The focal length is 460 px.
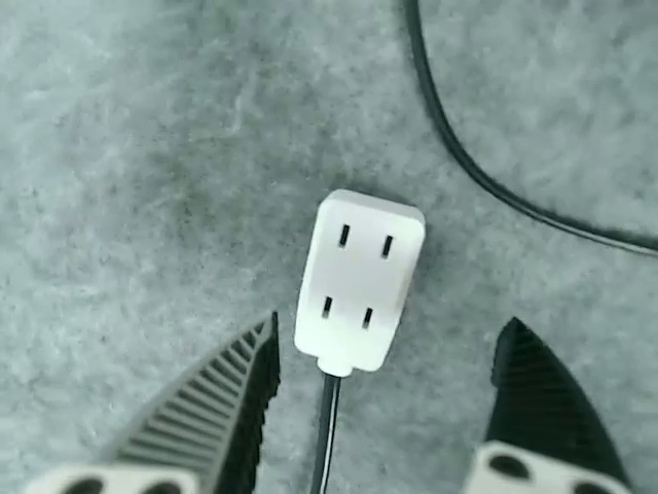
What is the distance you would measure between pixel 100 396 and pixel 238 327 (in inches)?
2.62

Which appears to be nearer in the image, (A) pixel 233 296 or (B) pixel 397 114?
(B) pixel 397 114

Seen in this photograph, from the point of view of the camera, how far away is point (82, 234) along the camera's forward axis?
0.17 m

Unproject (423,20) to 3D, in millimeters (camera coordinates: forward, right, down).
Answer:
(134, 28, -65)

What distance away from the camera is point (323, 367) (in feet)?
0.47

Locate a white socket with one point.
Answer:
[360,279]

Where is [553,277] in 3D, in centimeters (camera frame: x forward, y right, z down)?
(14.1, 6.9, 0.9)

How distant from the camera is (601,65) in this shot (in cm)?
12.7

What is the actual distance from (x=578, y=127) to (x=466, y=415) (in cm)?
9.6

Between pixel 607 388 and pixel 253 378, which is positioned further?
pixel 607 388

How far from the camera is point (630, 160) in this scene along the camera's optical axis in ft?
0.43

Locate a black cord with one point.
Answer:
(483, 175)

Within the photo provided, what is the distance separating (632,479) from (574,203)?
0.303 feet

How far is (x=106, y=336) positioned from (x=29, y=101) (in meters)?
0.09

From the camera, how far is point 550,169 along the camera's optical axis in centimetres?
13.5

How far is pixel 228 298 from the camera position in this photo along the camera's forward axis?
164 mm

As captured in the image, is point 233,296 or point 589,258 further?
point 233,296

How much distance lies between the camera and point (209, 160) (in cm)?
15.5

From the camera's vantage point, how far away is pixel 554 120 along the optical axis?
0.434 ft
